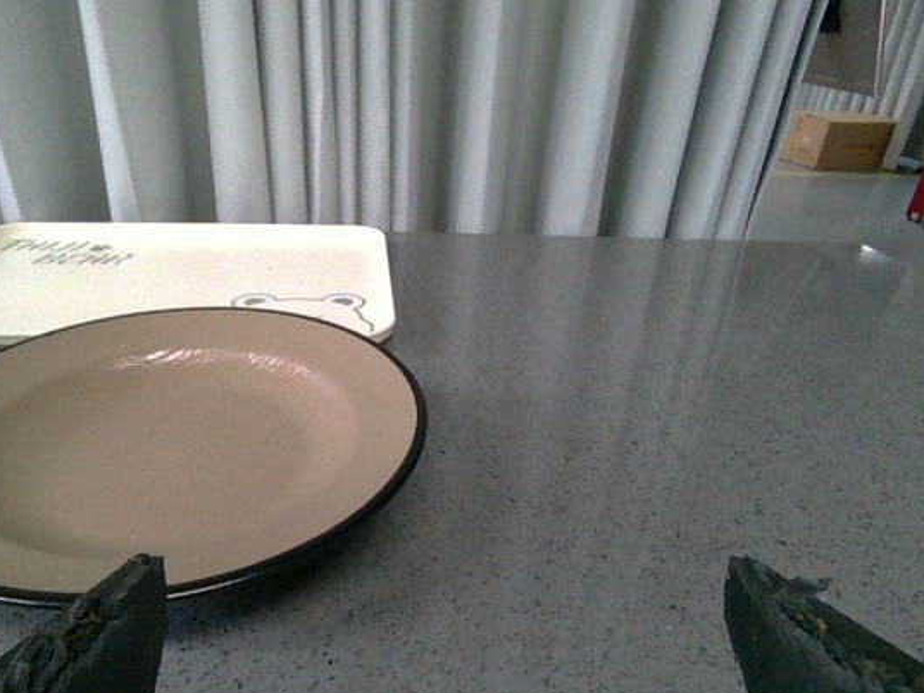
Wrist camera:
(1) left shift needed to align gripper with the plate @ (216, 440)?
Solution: Yes.
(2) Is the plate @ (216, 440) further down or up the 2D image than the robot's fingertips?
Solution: Up.
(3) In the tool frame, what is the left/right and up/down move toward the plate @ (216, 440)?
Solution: Left by 8.6 cm; down by 10.3 cm.
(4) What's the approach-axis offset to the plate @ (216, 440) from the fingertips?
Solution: 20.5 cm.
